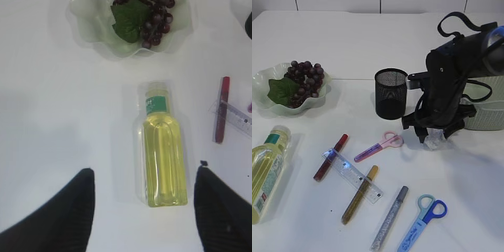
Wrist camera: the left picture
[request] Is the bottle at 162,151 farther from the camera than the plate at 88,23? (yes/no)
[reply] No.
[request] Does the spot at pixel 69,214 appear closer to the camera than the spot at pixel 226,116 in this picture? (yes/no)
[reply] Yes.
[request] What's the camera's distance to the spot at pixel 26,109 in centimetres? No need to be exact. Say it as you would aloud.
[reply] Forty-eight centimetres.
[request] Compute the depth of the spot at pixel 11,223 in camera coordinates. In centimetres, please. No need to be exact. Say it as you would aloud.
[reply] Forty-three centimetres.
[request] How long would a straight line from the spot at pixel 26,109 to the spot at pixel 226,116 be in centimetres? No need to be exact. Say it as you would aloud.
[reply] Thirty-six centimetres.
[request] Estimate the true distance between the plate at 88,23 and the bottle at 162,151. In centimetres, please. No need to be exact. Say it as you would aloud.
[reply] Twenty-eight centimetres.
